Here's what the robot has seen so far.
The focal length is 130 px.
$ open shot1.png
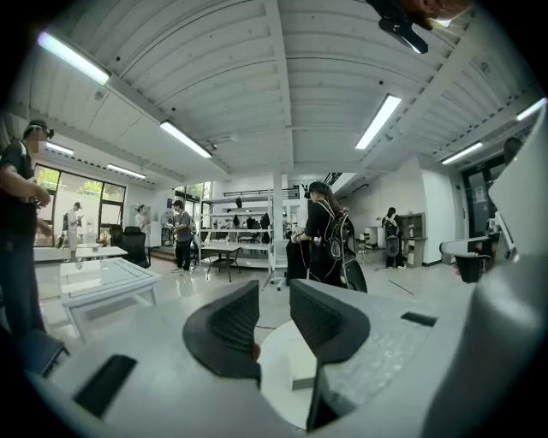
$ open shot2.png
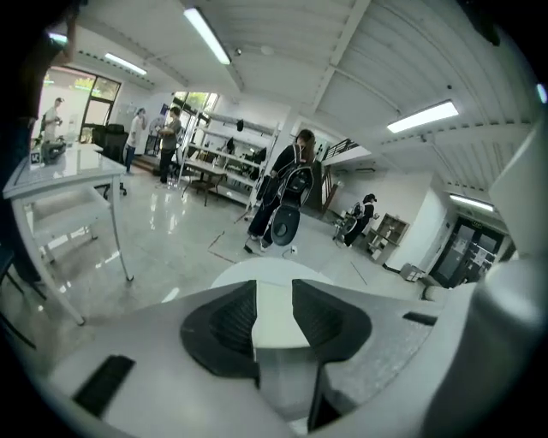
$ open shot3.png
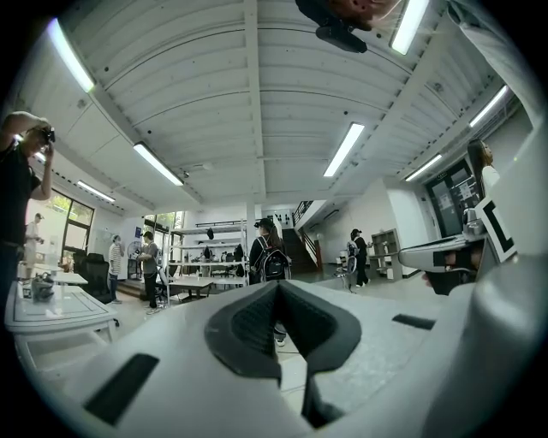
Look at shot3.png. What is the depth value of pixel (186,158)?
2.00 m
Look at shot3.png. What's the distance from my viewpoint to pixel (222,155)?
2.16 m
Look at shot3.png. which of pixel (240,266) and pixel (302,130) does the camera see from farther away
Pixel (240,266)
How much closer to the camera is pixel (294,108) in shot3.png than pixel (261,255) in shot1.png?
2.22 m
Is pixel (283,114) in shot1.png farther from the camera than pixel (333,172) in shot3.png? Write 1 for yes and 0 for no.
0
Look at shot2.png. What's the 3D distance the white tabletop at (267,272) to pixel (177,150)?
3.14 m
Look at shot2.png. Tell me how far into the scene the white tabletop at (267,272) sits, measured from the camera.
0.39 m
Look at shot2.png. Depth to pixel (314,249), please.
2.37 m
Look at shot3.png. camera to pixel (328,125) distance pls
1.74 m
